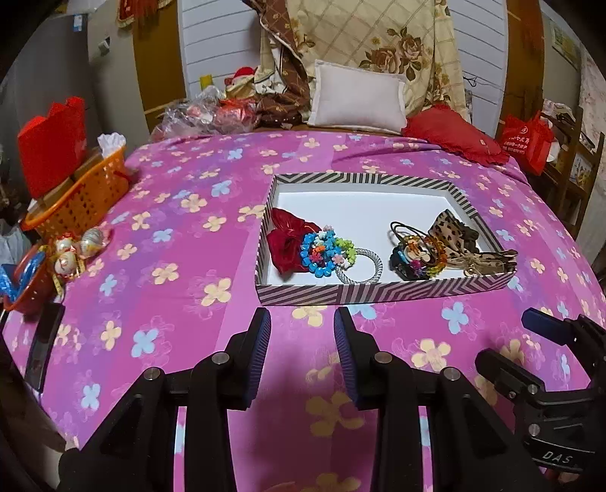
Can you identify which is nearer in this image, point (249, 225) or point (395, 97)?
point (249, 225)

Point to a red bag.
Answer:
(528, 142)

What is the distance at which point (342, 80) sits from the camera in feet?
2.572

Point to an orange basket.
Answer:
(81, 197)

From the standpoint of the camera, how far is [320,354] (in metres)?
0.200

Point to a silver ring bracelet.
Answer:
(364, 267)

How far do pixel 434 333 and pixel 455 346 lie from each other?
30 mm

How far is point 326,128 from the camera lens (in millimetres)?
817

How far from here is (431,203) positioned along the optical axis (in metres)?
0.367

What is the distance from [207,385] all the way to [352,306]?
0.191 m

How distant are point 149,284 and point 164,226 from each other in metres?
0.124

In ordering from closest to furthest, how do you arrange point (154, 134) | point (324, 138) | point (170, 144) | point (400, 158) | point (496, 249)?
point (496, 249) < point (400, 158) < point (324, 138) < point (170, 144) < point (154, 134)

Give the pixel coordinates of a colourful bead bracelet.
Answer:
[320, 252]

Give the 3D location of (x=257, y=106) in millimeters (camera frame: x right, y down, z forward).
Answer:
(-189, -608, 809)

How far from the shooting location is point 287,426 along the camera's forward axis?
15.3 cm

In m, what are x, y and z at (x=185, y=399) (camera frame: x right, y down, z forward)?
(-0.042, 0.052, 0.063)

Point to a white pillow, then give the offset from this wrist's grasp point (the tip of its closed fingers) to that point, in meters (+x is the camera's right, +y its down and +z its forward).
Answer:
(358, 98), offset (0.222, -0.661, 0.640)

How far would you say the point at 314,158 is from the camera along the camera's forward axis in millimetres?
466

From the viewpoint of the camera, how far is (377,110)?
766 millimetres

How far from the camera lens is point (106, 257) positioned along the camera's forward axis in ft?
0.968

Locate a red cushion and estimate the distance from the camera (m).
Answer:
[455, 134], 0.597 m

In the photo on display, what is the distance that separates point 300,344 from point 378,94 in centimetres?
98.8

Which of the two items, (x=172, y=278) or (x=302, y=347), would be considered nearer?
(x=302, y=347)
